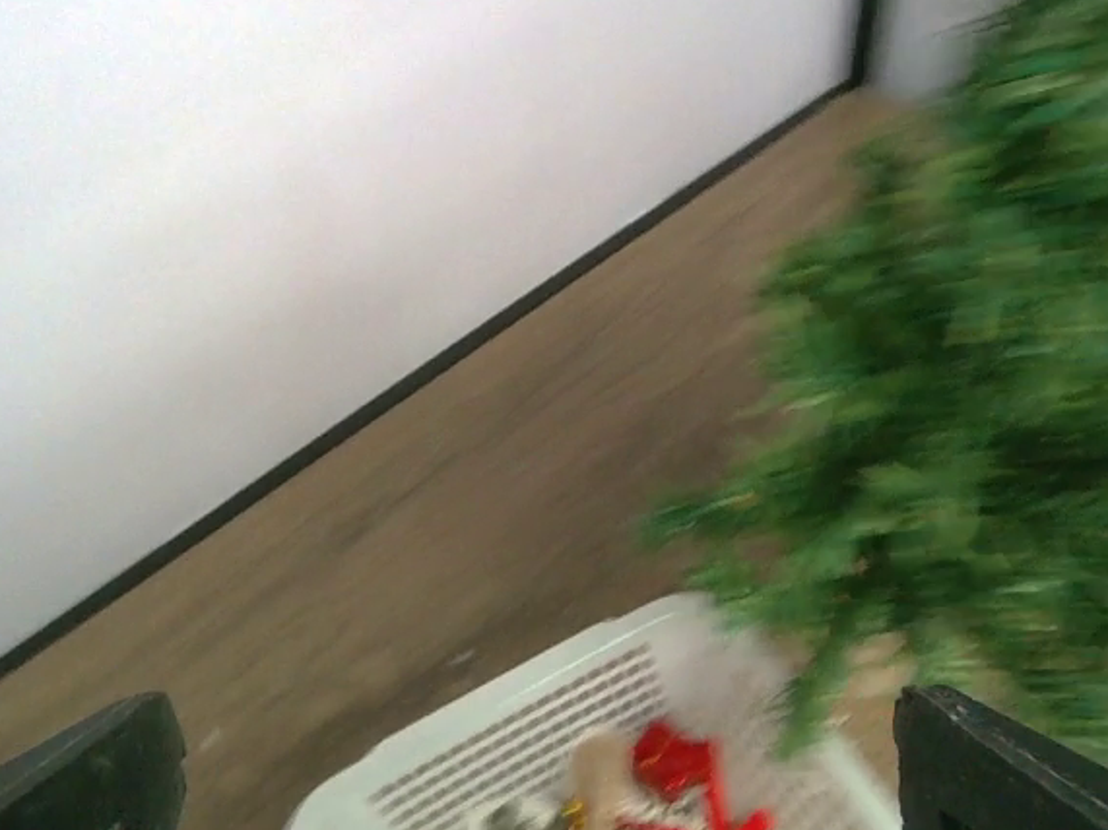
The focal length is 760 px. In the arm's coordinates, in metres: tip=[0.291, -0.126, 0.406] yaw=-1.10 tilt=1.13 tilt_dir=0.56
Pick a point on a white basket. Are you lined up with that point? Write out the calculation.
White basket: pixel (503, 741)
Spot straight below the gripper: below the picture
Gap right in the picture ≈ -0.076 m
Gap up in the picture ≈ 0.106 m
Picture right, in the arm's axes = (cos(yaw), sin(yaw)) = (cos(-1.10), sin(-1.10)) = (0.454, -0.891)
Picture up, in the arm's axes = (-sin(yaw), cos(yaw)) = (0.891, 0.454)
Move = gap right · picture right + gap up · picture up = -0.076 · (0.454, -0.891) + 0.106 · (0.891, 0.454) = (0.060, 0.116) m
Target = tip + move = (0.291, -0.126) + (0.060, 0.116) = (0.351, -0.010) m
Distance to move = √(0.060² + 0.116²) = 0.131 m
Lined up (within 0.02 m)? 0.131 ≥ 0.02, so no
